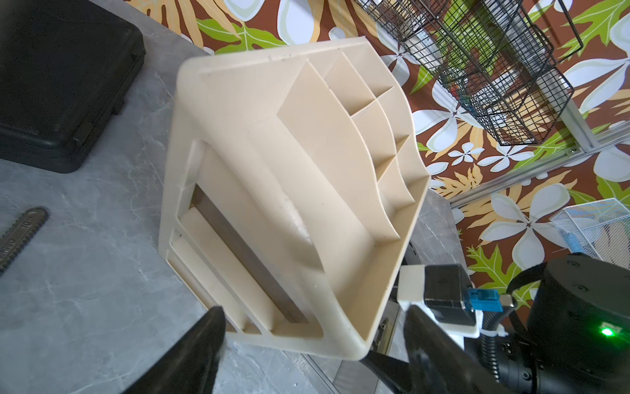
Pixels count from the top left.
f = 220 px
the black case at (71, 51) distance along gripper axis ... 25.8 cm
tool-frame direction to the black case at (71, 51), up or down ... up
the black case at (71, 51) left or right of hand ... left
